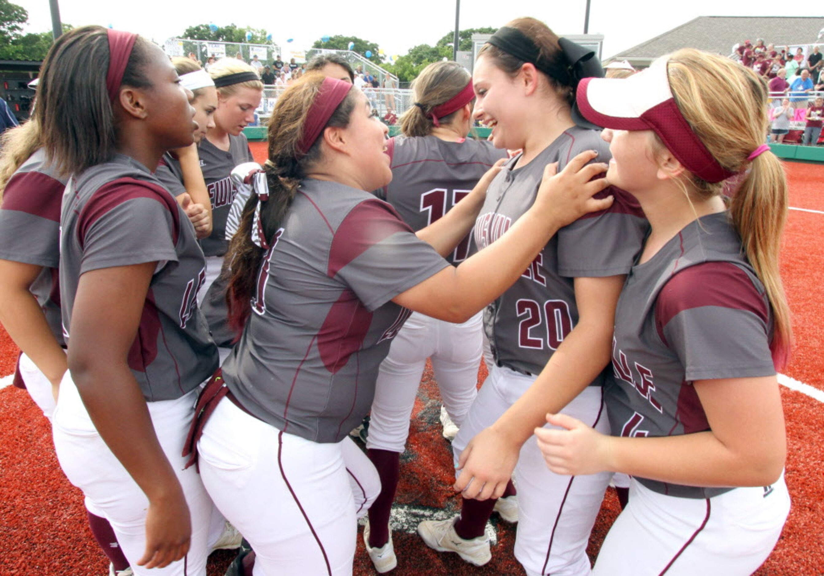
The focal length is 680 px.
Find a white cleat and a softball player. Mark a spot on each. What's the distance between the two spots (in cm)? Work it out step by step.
White cleat: at (455, 542), depth ~ 194.4 cm
Softball player: at (422, 338), depth ~ 193.3 cm
Difference in the image plane ~ 59.0 cm
Depth difference = 194.4 - 193.3 = 1.1 cm
Straight-line distance = sqrt(difference in the image plane**2 + depth difference**2) = sqrt(59.0**2 + 1.1**2) = 59.0 cm
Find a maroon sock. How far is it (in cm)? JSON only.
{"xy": [386, 495], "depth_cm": 191.2}
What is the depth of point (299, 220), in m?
1.348
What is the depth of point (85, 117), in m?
1.339
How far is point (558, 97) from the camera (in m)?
1.585
